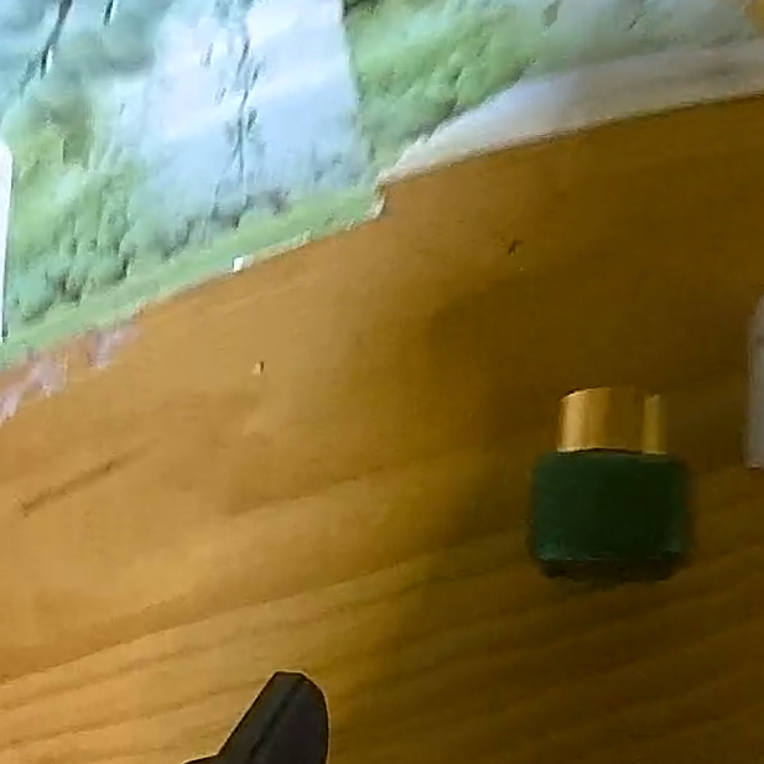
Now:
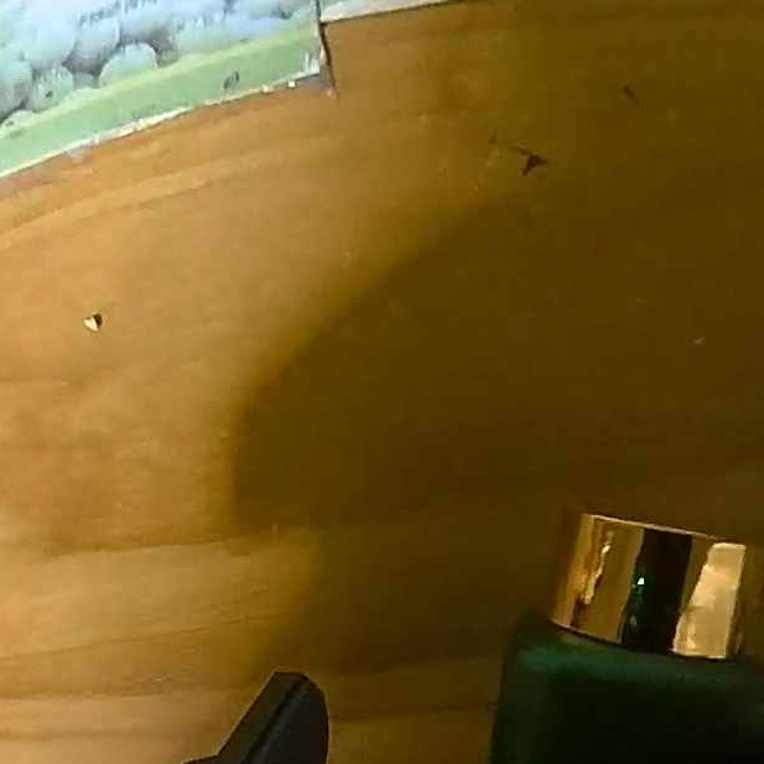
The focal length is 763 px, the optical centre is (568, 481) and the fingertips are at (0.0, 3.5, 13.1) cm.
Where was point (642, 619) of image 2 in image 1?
[604, 435]
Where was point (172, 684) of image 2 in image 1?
[326, 580]
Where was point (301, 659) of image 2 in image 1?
[411, 547]
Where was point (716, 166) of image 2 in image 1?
[621, 227]
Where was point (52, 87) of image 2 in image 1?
[205, 231]
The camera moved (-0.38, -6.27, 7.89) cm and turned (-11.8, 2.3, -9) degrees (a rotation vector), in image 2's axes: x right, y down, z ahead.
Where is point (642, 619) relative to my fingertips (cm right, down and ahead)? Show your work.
In image 1: (604, 435)
Lens distortion: small
Without the rotation = (604, 435) rotated by (11.8, -2.3, 9) degrees = (594, 278)
Shift in y = 278 - 619 = -341 px
Pixels from centre = 278 - 481 = -203 px
Depth = (focal length * move down - pixels from centre * move ahead) / shift = (763 * (-6.27) - (-203) * 7.89) / (-341) = (-4784.01 - (-1601.67)) / (-341) = -3182.34 / (-341) = 9.3 cm
Right of the camera = (x - centre x) * depth / focal length = (642 - 568) * 9.3 / 763 = 0.9 cm
Down from the camera = (y - centre y) * depth / focal length = (619 - 481) * 9.3 / 763 = 1.7 cm
Offset = (right, down, depth) - fingertips = (0.9, 1.7, 9.3) - (0.0, 3.5, 13.1) = (0.9, -1.8, -3.8) cm
Would the fingertips close on that exact spot? no
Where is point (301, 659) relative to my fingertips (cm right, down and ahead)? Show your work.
In image 1: (411, 547)
Lens distortion: noticeable, but triangulation still works here
Without the rotation = (411, 547) rotated by (11.8, -2.3, 9) degrees = (382, 361)
Shift in y = 361 - 659 = -298 px
Pixels from centre = 361 - 481 = -120 px
Depth = (focal length * move down - pixels from centre * move ahead) / shift = (763 * (-6.27) - (-120) * 7.89) / (-298) = (-4784.01 - (-946.8)) / (-298) = -3837.21 / (-298) = 12.9 cm
Right of the camera: about -4.8 cm
Down from the camera: about 3.2 cm
Offset = (right, down, depth) - fingertips = (-4.8, 3.2, 12.9) - (0.0, 3.5, 13.1) = (-4.8, -0.3, -0.2) cm
Would the fingertips close on that exact spot? maybe
